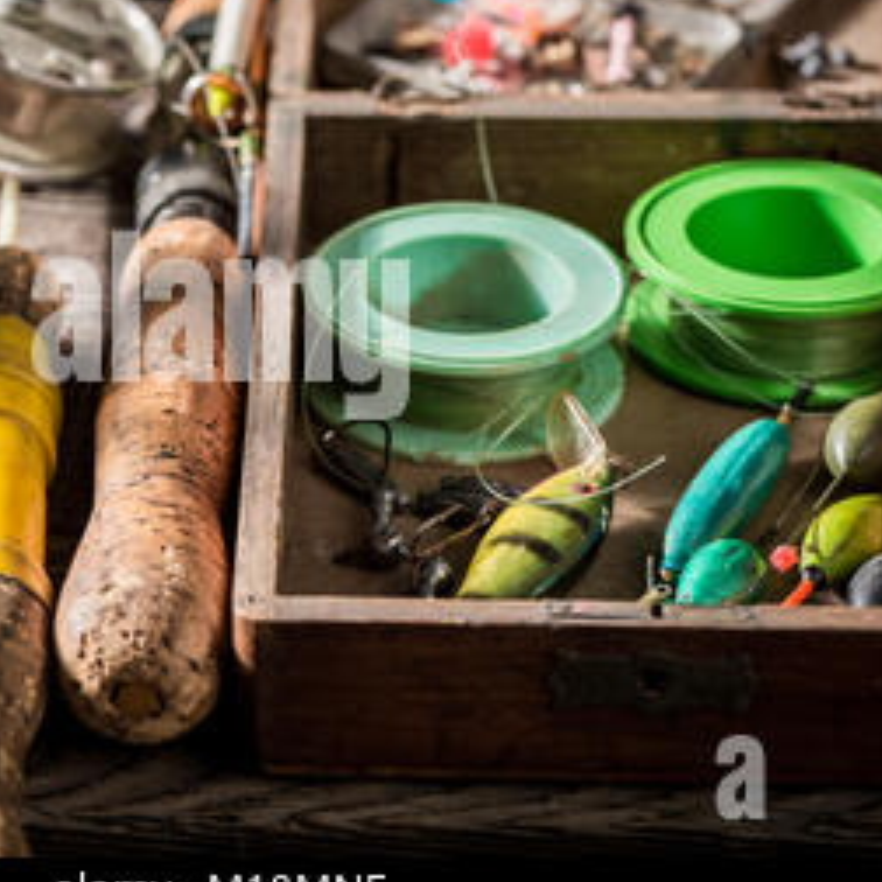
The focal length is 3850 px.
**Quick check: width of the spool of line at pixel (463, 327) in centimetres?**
8.1

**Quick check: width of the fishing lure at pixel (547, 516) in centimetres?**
2.2

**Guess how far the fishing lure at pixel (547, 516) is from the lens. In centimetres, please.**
93.2

